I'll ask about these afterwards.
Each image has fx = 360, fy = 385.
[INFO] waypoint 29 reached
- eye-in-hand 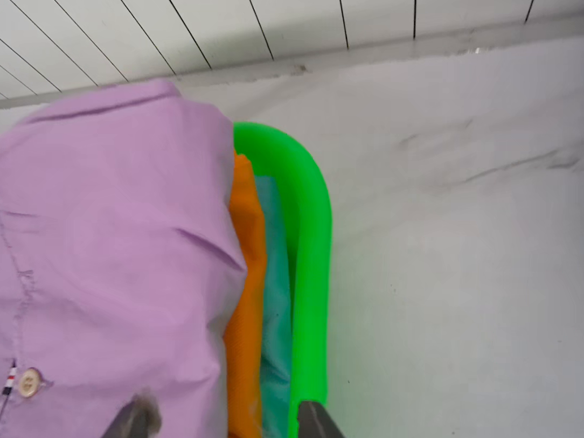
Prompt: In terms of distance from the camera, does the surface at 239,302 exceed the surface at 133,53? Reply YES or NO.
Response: NO.

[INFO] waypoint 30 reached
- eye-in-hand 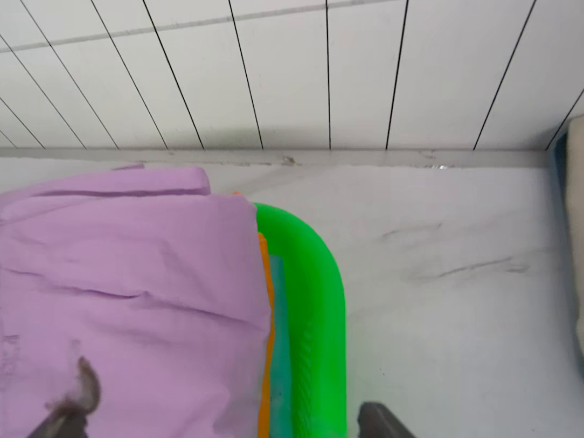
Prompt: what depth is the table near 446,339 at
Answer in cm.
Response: From where the picture was taken, the table near 446,339 is about 29.3 centimeters away.

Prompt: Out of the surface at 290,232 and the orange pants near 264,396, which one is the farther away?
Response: Between the surface at 290,232 and the orange pants near 264,396, the one lying at greater depth is the surface at 290,232.

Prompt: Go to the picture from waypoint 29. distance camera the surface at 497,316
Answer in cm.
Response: The surface at 497,316 has a depth from the camera of 24.8 centimeters.

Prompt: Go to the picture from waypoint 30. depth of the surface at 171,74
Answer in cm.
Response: The depth of the surface at 171,74 is 35.5 centimeters.

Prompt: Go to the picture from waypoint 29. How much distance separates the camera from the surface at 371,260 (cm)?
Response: The surface at 371,260 is at a depth of 28.0 centimeters.

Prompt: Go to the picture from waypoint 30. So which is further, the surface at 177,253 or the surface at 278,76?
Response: Between the surface at 177,253 and the surface at 278,76, the object deeper in the scene is the surface at 278,76.

